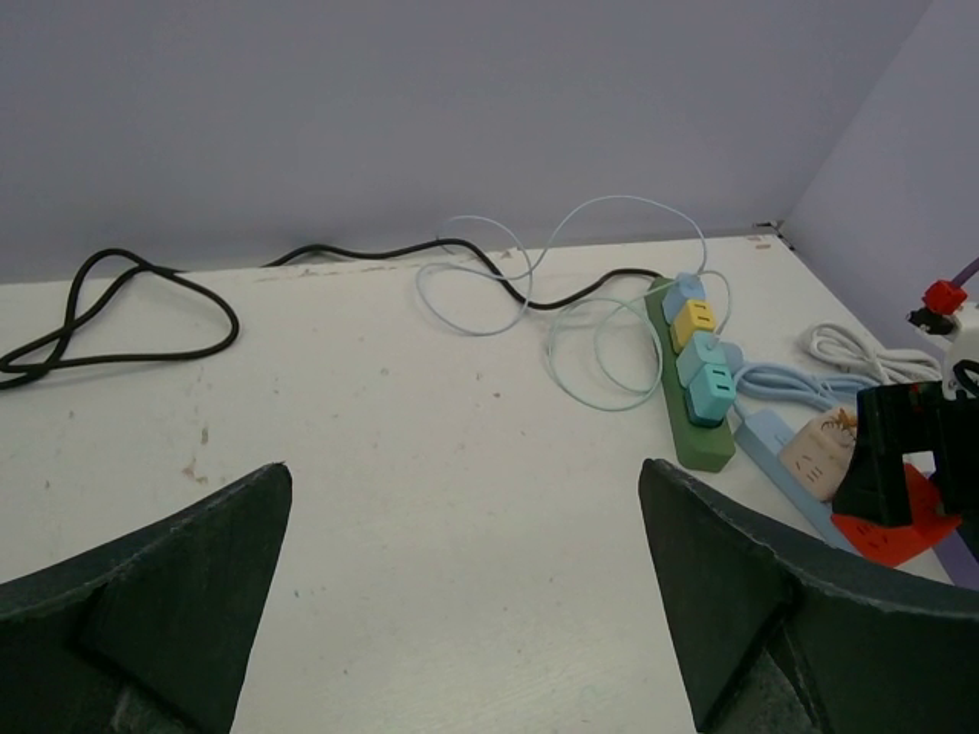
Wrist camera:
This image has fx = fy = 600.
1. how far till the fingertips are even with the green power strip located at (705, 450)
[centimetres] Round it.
Around 23cm forward.
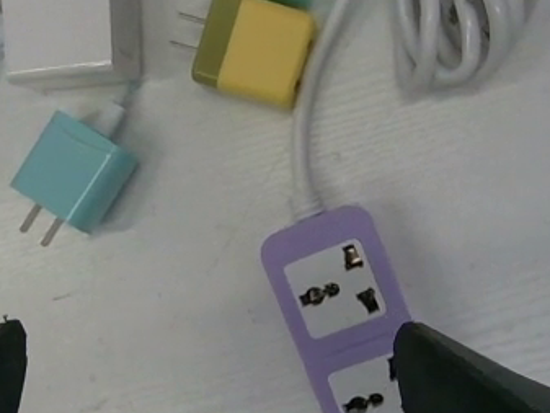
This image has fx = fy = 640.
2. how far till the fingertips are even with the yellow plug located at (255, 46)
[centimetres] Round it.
Around 16cm forward.
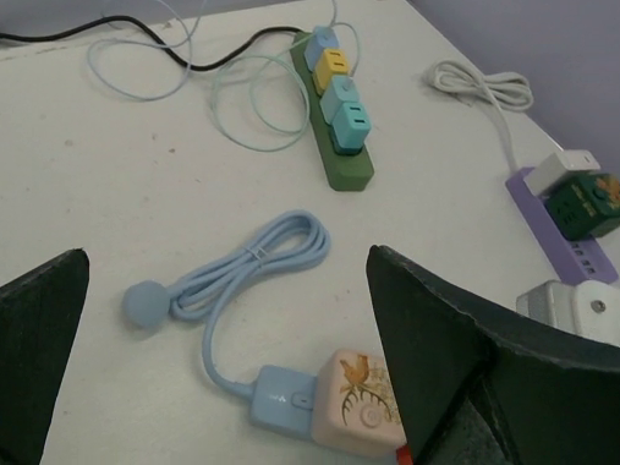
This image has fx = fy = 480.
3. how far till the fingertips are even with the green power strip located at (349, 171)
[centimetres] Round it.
Around 27cm forward.
